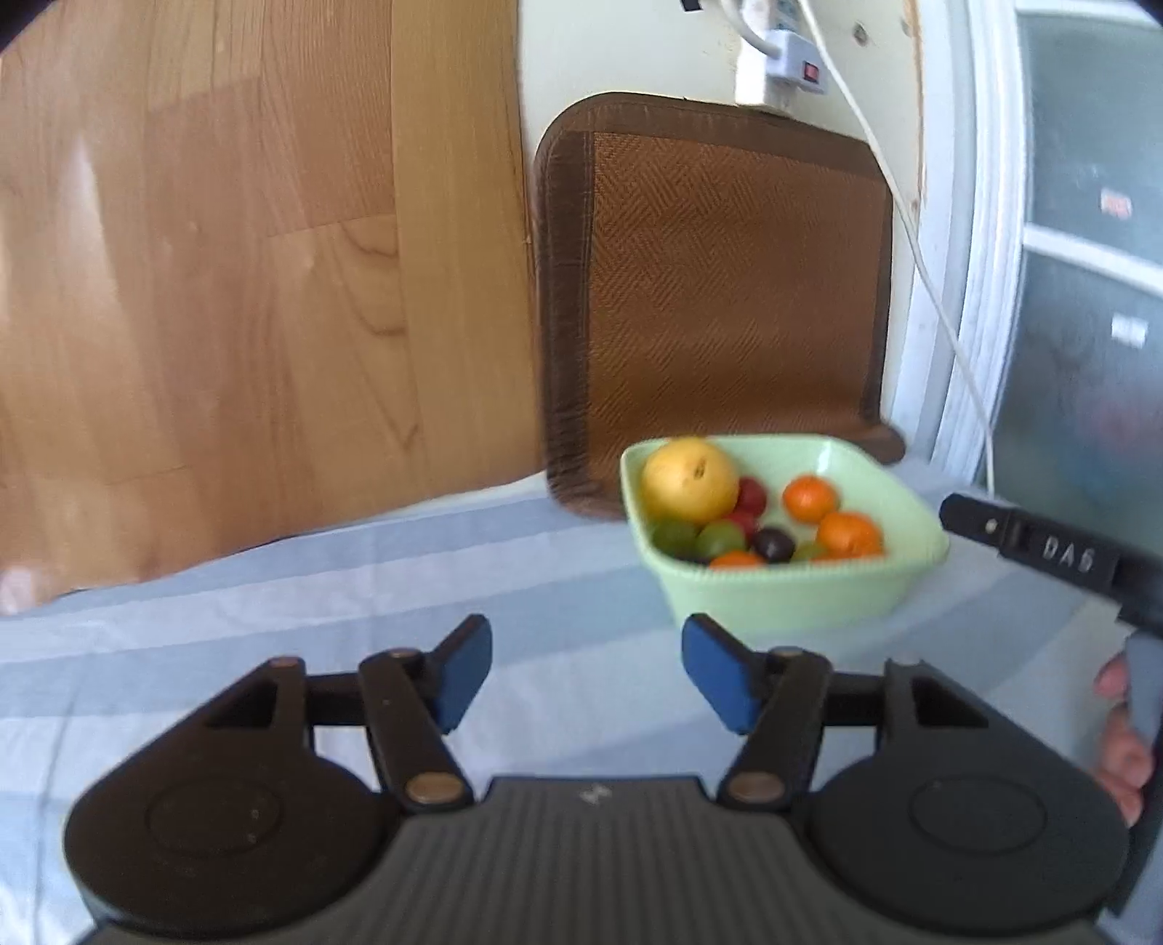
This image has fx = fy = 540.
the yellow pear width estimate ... 6 centimeters
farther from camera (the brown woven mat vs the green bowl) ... The brown woven mat
